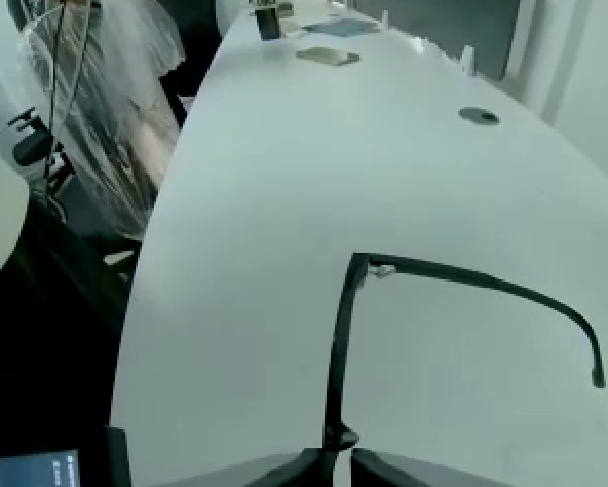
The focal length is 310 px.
Operator: Can you tell how far the spot at (x=208, y=169) is from the camera, in cm? Roughly is fine. Digits only.
Robot: 40
Operator: Point to a white desk. If it isn't there, say "NOT_FOUND".
Robot: (x=290, y=163)
